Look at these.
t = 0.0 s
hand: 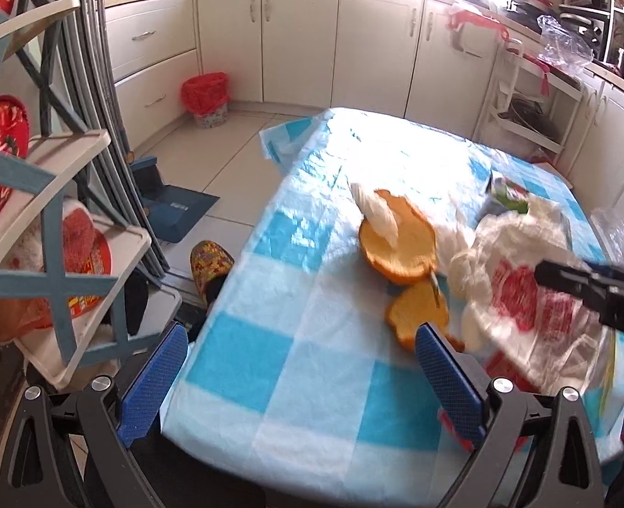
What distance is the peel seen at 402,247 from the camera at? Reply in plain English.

214 mm or so.

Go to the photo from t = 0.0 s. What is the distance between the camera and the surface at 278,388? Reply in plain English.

About 154 mm.

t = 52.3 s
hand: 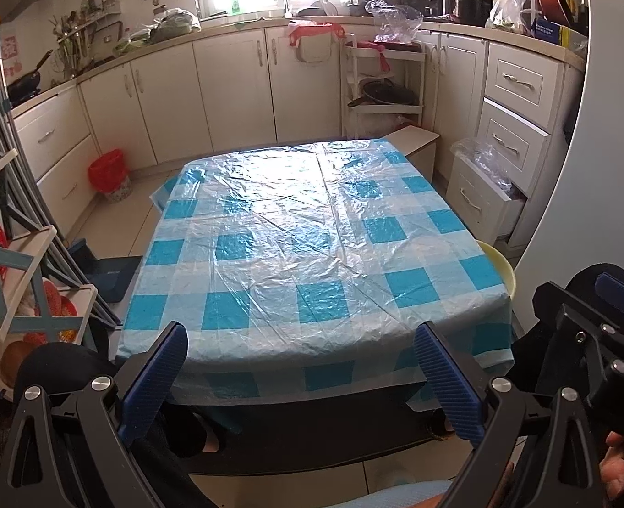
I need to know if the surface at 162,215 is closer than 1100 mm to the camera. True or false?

True

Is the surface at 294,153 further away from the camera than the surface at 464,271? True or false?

True

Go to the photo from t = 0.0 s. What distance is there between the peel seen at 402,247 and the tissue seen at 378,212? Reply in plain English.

Roughly 33 mm.

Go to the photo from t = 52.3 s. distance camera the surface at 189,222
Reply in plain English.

Its depth is about 434 mm.

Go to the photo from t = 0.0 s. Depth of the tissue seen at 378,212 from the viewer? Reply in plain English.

Roughly 217 mm.

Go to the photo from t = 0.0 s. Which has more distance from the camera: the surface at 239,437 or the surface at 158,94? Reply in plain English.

The surface at 158,94 is further.

